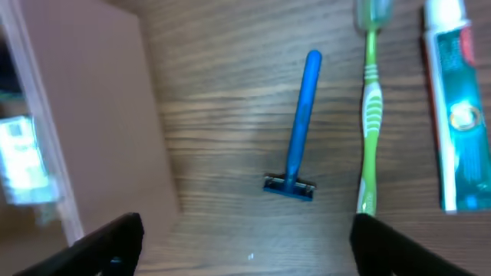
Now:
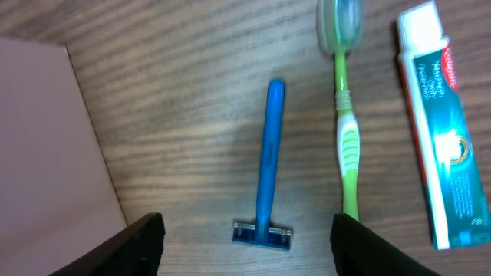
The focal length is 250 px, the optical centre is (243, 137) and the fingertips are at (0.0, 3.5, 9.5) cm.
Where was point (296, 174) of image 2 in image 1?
[323, 136]
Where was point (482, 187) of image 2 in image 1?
[490, 155]
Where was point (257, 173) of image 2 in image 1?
[290, 133]
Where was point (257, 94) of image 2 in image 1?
[296, 64]
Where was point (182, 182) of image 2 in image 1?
[224, 137]
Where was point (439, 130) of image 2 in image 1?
[454, 100]
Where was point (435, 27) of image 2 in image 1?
[456, 8]
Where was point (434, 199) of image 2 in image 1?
[446, 165]
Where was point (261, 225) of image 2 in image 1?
[289, 179]
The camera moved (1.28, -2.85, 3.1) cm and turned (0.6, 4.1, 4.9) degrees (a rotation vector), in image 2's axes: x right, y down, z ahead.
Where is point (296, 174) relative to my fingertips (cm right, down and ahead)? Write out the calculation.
Match in image 1: (323, 136)
Lens distortion: small
Without the rotation = (323, 136) rotated by (-0.6, -4.1, -4.9) degrees = (303, 133)
Shift in y = 133 - 174 = -41 px
Pixels from centre = 133 - 137 = -4 px
Depth = (focal length * move down - pixels from centre * move ahead) / shift = (250 * (-2.85) - (-4) * 3.1) / (-41) = (-712.5 - (-12.4)) / (-41) = -700.1 / (-41) = 17.1 cm
Right of the camera = (x - centre x) * depth / focal length = (296 - 243) * 17.1 / 250 = 3.6 cm
Down from the camera = (y - centre y) * depth / focal length = (174 - 137) * 17.1 / 250 = 2.5 cm
From the fingertips = (right, down, depth) - fingertips = (3.6, 2.5, 17.1) - (0.0, 3.5, 9.5) = (3.6, -1.0, 7.6) cm
Between the fingers? no
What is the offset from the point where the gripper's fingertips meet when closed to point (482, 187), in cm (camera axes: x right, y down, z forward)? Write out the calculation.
Match in image 1: (490, 155)
Lens distortion: small
Without the rotation = (490, 155) rotated by (-0.6, -4.1, -4.9) degrees = (458, 137)
Shift in y = 137 - 187 = -50 px
Pixels from centre = 137 - 137 = 0 px
Depth = (focal length * move down - pixels from centre * move ahead) / shift = (250 * (-2.85) - 0 * 3.1) / (-50) = (-712.5 - 0) / (-50) = -712.5 / (-50) = 14.2 cm
Right of the camera = (x - centre x) * depth / focal length = (482 - 243) * 14.2 / 250 = 13.6 cm
Down from the camera = (y - centre y) * depth / focal length = (187 - 137) * 14.2 / 250 = 2.8 cm
From the fingertips = (right, down, depth) - fingertips = (13.6, 2.8, 14.2) - (0.0, 3.5, 9.5) = (13.6, -0.7, 4.7) cm
Between the fingers? no
